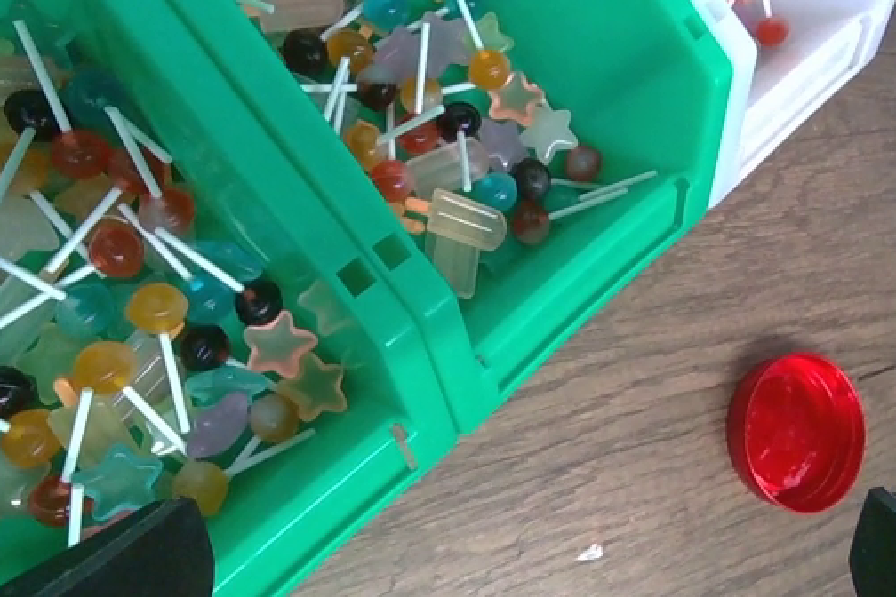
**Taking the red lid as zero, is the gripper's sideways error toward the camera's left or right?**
left

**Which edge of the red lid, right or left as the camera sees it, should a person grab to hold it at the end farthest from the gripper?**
right

